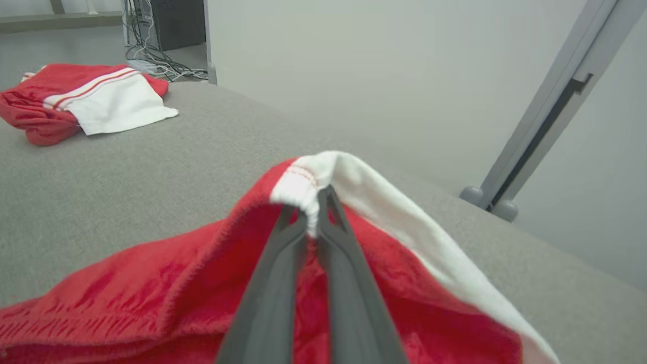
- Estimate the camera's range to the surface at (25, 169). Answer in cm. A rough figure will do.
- Maybe 25 centimetres.
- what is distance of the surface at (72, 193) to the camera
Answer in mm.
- Estimated at 234 millimetres.
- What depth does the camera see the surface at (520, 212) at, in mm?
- Roughly 553 millimetres from the viewpoint.
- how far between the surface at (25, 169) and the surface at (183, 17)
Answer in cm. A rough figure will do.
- It's about 187 centimetres.
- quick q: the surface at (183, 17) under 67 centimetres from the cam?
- No
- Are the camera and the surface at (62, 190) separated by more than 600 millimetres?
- No
